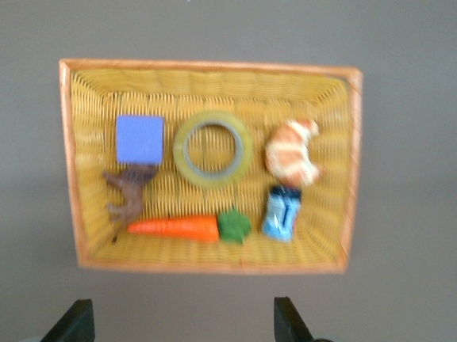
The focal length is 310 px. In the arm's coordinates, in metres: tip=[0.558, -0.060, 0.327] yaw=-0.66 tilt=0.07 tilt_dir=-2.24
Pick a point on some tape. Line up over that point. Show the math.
Tape: at (201, 178)
Going straight down, the gripper lands at: (196, 191)
Gap right in the image ≈ 0.009 m
Gap up in the image ≈ 0.022 m
Image right, in the arm's axes = (cos(yaw), sin(yaw)) = (cos(-0.66), sin(-0.66)) = (0.790, -0.613)
Image up, in the arm's axes = (-sin(yaw), cos(yaw)) = (0.613, 0.790)
Move = gap right * image right + gap up * image up = 0.009 * (0.790, -0.613) + 0.022 * (0.613, 0.790) = (0.021, 0.012) m
Target = tip + move = (0.558, -0.060) + (0.021, 0.012) = (0.579, -0.048) m
Length of the move = sqrt(0.021^2 + 0.012^2) = 0.024 m
Lined up before the move (within 0.02 m)? 0.024 >= 0.02, so no
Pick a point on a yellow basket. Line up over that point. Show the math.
Yellow basket: at (265, 94)
Going straight down, the gripper lands at: (196, 191)
Gap right in the image ≈ 0.102 m
Gap up in the image ≈ 0.145 m
Image right, in the arm's axes = (cos(yaw), sin(yaw)) = (cos(-0.66), sin(-0.66)) = (0.790, -0.613)
Image up, in the arm's axes = (-sin(yaw), cos(yaw)) = (0.613, 0.790)
Move = gap right * image right + gap up * image up = 0.102 * (0.790, -0.613) + 0.145 * (0.613, 0.790) = (0.169, 0.052) m
Target = tip + move = (0.558, -0.060) + (0.169, 0.052) = (0.727, -0.008) m
Length of the move = sqrt(0.169^2 + 0.052^2) = 0.177 m
Lined up before the move (within 0.02 m)? 0.177 >= 0.02, so no
